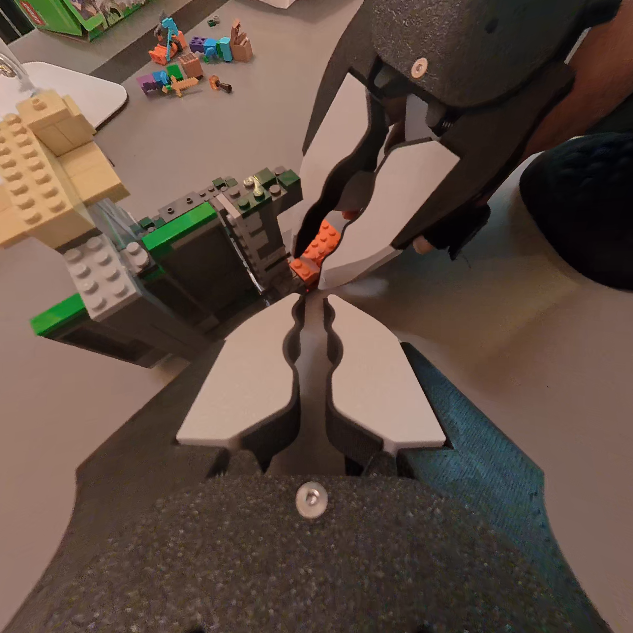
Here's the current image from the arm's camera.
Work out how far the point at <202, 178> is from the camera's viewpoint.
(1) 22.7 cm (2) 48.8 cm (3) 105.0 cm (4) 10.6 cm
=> 1
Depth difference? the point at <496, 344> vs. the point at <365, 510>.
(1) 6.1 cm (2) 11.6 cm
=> 2
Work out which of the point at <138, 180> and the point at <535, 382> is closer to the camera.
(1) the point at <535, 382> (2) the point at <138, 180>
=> 1
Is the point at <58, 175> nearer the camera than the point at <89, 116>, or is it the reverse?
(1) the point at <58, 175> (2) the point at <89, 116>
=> 1
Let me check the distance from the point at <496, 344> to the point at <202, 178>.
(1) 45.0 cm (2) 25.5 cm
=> 2
